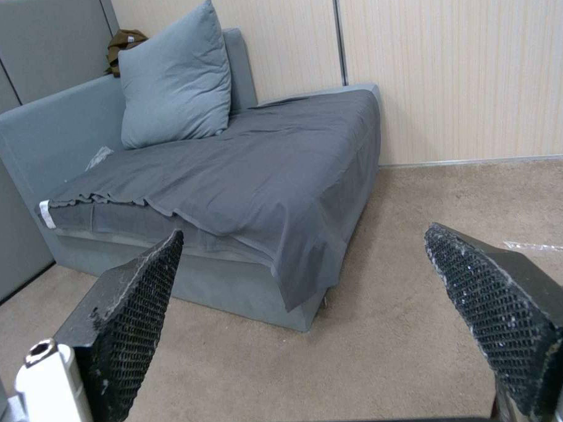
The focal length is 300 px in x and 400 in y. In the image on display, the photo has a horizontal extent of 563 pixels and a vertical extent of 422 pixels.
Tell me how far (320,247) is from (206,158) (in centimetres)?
50.6

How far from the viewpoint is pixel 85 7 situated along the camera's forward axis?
1644mm

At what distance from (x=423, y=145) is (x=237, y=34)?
928mm

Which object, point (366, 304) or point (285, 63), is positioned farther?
point (285, 63)

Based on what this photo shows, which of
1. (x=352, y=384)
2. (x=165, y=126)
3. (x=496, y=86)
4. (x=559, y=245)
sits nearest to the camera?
(x=352, y=384)

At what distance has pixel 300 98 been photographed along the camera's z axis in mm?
1322

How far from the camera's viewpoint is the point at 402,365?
666 mm

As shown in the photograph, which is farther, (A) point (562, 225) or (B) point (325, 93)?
(B) point (325, 93)

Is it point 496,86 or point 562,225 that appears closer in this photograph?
point 562,225

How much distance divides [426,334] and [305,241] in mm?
334

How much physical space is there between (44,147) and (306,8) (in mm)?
1283

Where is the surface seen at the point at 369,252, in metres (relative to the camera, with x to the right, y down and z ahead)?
(0.285, 0.100, 0.979)

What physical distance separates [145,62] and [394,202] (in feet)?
4.017

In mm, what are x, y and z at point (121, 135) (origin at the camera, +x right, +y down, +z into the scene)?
(-835, -296, 1565)

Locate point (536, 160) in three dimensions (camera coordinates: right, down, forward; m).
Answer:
(0.953, -0.141, 1.121)

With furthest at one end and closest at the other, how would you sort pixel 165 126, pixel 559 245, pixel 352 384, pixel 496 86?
pixel 165 126
pixel 496 86
pixel 559 245
pixel 352 384

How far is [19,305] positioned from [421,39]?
6.158 feet

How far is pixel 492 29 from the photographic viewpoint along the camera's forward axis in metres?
1.026

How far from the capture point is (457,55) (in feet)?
3.620

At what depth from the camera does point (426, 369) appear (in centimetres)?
64.7

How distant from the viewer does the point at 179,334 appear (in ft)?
3.041

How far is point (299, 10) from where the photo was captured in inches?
51.04

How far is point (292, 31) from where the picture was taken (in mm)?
1349
